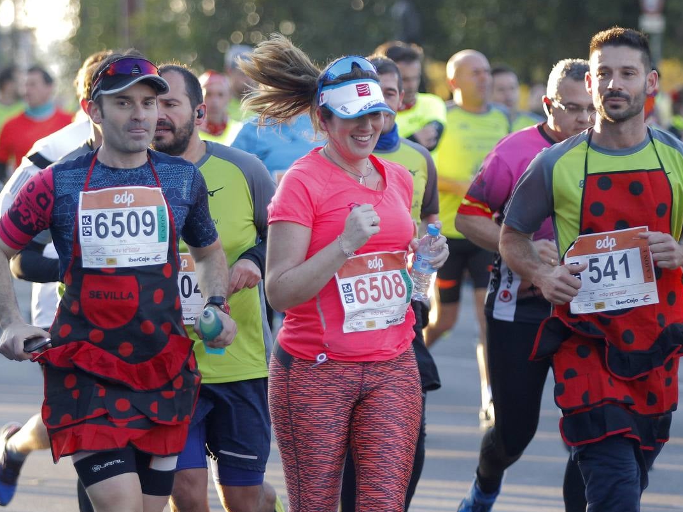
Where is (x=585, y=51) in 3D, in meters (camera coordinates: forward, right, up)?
(58.86, 4.94, 4.13)

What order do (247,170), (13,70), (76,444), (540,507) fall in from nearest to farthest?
1. (76,444)
2. (247,170)
3. (540,507)
4. (13,70)

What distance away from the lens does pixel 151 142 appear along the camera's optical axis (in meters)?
10.3

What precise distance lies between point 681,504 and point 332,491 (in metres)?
5.27

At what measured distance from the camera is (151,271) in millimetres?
9253

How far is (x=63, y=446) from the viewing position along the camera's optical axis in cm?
911

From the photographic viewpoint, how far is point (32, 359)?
930 cm

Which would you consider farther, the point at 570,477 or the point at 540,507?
the point at 540,507

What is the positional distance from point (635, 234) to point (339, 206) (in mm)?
1111

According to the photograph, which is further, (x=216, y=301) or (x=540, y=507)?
(x=540, y=507)

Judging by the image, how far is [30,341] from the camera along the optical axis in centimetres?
901

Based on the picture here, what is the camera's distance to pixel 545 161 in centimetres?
1004

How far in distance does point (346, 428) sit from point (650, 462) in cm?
120

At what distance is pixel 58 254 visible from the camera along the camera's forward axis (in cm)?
940

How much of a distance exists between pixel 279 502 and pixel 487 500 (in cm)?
143

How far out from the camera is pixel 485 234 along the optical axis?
39.7 ft

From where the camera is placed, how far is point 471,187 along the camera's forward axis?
12303mm

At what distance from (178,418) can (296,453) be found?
16.1 inches

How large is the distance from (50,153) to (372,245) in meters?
2.75

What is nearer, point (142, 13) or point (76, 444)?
point (76, 444)

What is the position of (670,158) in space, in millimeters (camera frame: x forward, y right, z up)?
(9870, 1115, 332)

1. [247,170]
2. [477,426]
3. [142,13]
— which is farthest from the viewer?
[142,13]

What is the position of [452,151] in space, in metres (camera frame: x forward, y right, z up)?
(19.98, 0.76, 0.72)
